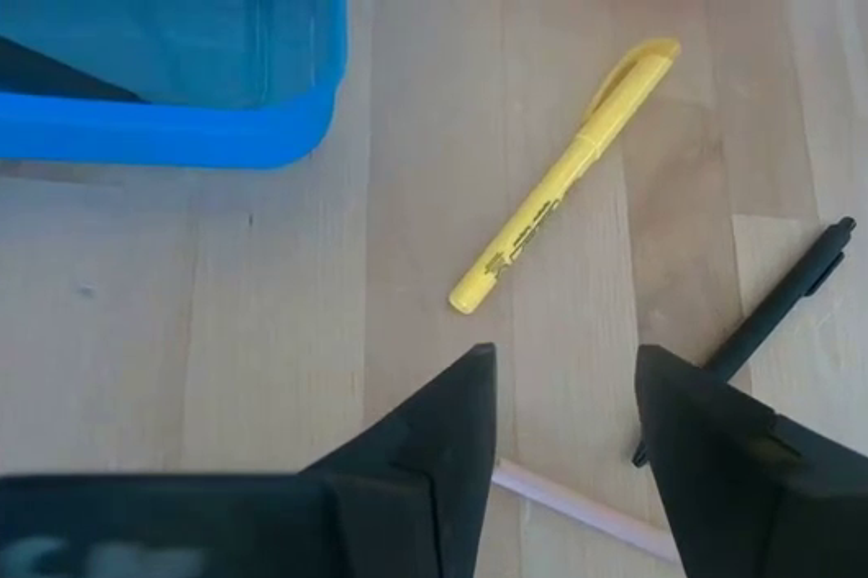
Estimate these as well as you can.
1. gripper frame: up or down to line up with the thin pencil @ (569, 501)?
down
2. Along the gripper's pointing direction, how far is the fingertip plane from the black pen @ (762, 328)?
85 mm
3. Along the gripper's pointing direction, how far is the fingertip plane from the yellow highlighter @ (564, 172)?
90 mm
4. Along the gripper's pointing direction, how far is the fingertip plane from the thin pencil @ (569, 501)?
35 mm
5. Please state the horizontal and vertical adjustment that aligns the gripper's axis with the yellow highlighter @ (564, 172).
6 mm right, then 31 mm up
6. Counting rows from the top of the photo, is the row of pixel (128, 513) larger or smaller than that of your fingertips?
larger
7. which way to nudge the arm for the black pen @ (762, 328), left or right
right
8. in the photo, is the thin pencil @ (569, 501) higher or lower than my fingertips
lower
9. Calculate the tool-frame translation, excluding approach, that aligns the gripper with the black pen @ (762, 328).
82 mm right, then 25 mm down
